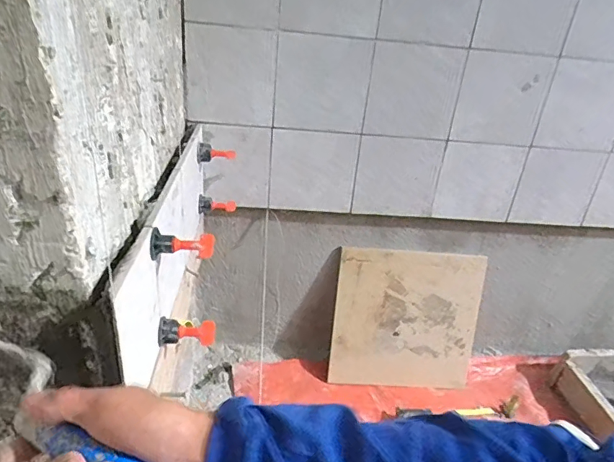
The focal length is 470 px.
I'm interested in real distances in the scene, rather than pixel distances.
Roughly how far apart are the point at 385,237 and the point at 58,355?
25.70 inches

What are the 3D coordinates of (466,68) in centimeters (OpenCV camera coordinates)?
(24.7, -25.1, 72.2)

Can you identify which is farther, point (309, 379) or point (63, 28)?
point (309, 379)

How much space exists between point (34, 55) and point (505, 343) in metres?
1.056

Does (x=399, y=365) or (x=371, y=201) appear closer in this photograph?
(x=371, y=201)

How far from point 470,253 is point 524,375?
325 millimetres

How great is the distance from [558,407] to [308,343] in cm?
53.7

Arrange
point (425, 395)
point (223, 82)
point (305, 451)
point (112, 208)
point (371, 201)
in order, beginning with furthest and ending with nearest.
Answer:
point (425, 395), point (371, 201), point (223, 82), point (112, 208), point (305, 451)

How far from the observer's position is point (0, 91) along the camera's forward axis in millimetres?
287

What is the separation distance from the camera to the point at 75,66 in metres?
0.322

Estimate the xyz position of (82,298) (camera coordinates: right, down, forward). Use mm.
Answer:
(-175, 53, 365)

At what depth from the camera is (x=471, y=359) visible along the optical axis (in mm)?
1040

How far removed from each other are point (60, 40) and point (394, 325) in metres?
0.805

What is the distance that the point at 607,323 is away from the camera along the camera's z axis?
1.055 m

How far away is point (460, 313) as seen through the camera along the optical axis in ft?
3.169

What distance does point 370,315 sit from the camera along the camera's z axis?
3.114 feet

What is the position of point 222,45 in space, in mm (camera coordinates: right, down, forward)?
(-126, -276, 697)

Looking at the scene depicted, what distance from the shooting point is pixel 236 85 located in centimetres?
72.9

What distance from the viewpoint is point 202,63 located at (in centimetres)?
71.1

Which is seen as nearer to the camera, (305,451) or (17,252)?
(305,451)

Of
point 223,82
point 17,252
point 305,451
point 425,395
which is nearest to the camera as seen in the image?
point 305,451

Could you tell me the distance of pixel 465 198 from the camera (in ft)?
2.829

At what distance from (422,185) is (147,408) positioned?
654 millimetres
